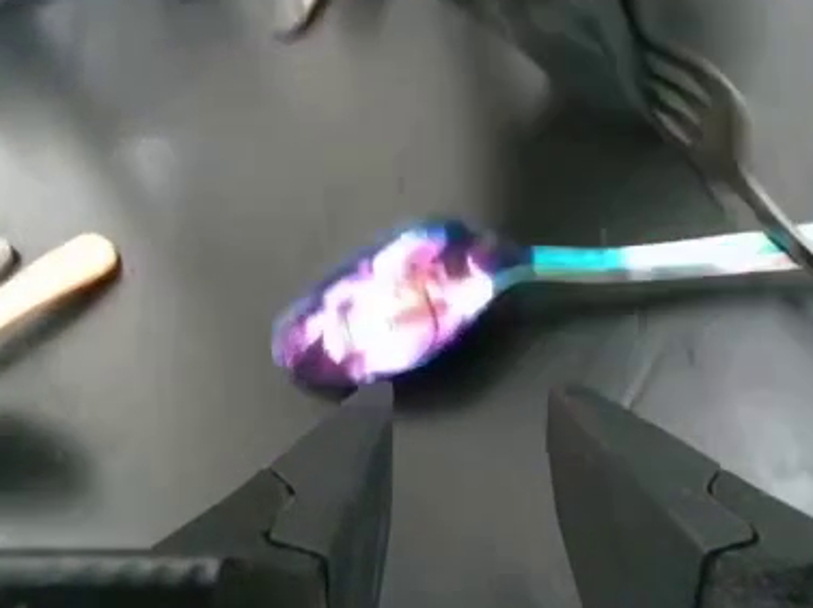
Operator: To list the dark fork at (697, 108) ahead of the slim utensil at (78, 264) when naming things across the image from one edge to the other, which edge, right or left, do you begin at?
[a] right
[b] left
Robot: [a]
Operator: Which direction, right or left, in the camera's frame, would you tell someone to slide the gripper so it sits level with the dark fork at (697, 108) side to side?
[a] right
[b] left
Robot: [a]
Operator: Printing this photo line by line beginning at the top, would the slim utensil at (78, 264) start printing earlier than the dark fork at (697, 108)?
[a] no
[b] yes
Robot: [a]
Operator: Were the slim utensil at (78, 264) moved across to the gripper's other side, would it appear right of the gripper in the image?
[a] yes
[b] no
Robot: [a]
